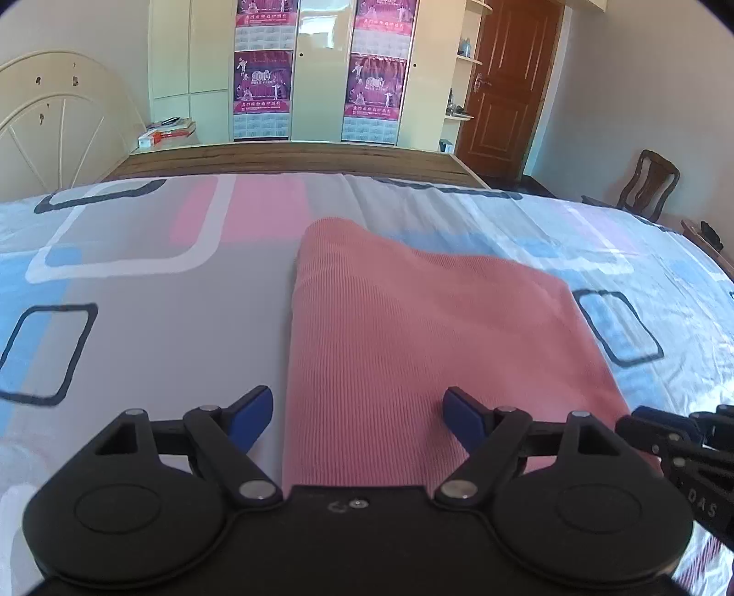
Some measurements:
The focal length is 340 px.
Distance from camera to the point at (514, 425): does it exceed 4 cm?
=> Yes.
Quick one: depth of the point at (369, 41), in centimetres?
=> 173.9 cm.
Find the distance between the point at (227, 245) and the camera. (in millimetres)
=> 314 mm.
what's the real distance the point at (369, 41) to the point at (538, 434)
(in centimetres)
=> 246.2 cm.
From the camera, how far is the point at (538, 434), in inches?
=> 3.4 in.
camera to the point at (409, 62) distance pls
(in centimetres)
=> 187.7 cm.
